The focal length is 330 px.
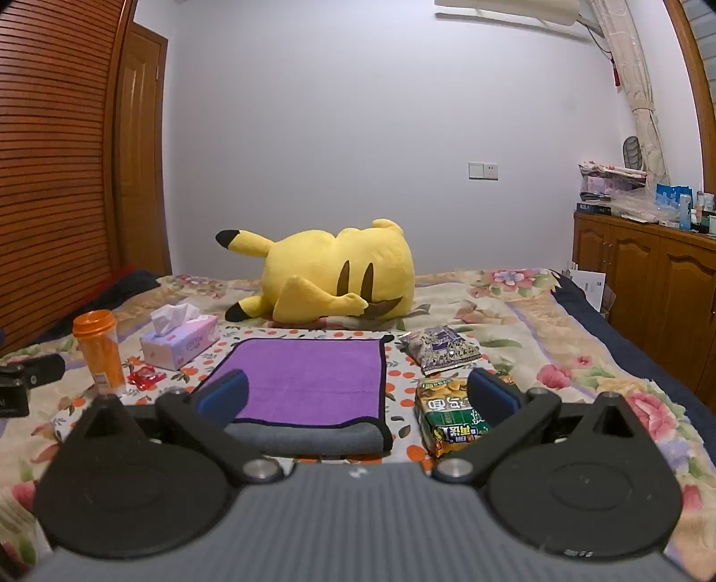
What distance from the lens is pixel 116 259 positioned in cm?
92.6

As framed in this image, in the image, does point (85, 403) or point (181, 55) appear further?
point (181, 55)

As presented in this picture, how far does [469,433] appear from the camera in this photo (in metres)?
0.327

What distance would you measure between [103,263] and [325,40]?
1659 millimetres

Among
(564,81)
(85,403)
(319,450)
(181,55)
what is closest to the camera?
(319,450)

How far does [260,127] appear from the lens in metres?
1.699

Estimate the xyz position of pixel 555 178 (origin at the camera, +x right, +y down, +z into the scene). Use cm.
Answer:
(113.4, -67.1, 159.3)

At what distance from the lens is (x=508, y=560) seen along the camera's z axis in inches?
1.29

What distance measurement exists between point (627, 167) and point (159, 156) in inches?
116.62

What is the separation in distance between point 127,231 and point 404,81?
69.92 inches

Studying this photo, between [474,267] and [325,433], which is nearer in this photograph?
[325,433]

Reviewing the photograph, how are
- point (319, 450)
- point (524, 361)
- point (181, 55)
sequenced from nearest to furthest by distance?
point (319, 450), point (524, 361), point (181, 55)

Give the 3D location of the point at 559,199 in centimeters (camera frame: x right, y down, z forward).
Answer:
(116.2, -55.2, 162.3)

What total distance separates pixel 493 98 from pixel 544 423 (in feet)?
6.464

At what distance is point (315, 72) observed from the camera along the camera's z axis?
62.14 inches

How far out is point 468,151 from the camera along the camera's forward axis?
64.10 inches

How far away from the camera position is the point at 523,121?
5.029 feet

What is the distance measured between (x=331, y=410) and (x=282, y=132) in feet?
5.625

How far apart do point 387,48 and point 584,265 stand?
166.1 cm

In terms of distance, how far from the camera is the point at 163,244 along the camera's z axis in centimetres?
187.1

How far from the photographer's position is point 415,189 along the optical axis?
1.724 meters

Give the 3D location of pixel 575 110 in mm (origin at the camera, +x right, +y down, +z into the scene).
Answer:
(1294, -1101, 1448)

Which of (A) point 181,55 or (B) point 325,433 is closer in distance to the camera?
(B) point 325,433
